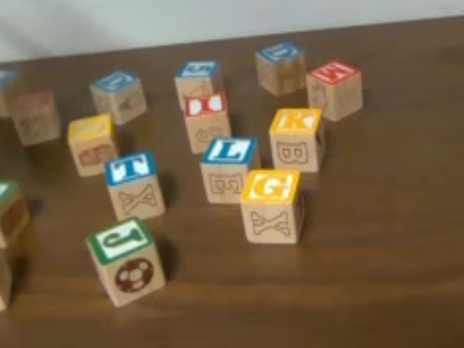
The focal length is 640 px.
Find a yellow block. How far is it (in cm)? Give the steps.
Pixel: (273, 184)
Opposite edges: (243, 186), (299, 186)
Size in the image = 299 - 243 = 56 px
Actual size: about 3.1 cm
Distance = focal length * actual size / size in the image = 640 * 3.1 / 56 = 35.4 cm
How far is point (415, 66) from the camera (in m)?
0.51
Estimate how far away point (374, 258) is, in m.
0.34
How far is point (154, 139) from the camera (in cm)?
47.8
